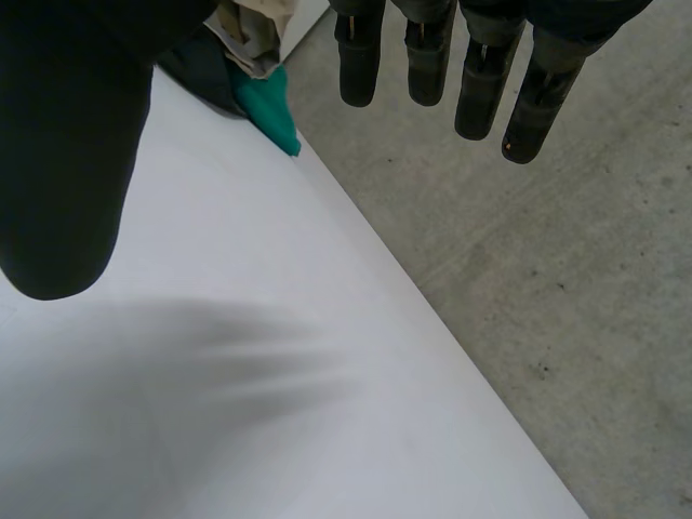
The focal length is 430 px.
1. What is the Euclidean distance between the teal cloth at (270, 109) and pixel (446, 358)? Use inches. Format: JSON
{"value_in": 16.8}
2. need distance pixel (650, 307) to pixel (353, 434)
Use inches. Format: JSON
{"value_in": 18.6}
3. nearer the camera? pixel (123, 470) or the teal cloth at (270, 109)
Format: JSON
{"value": "pixel (123, 470)"}
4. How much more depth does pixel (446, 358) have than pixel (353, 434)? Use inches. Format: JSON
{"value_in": 10.5}
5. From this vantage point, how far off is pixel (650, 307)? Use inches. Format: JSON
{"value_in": 21.3}
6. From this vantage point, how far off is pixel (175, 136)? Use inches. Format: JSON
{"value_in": 15.3}
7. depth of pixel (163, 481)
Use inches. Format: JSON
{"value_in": 6.4}
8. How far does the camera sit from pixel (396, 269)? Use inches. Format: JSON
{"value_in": 26.4}
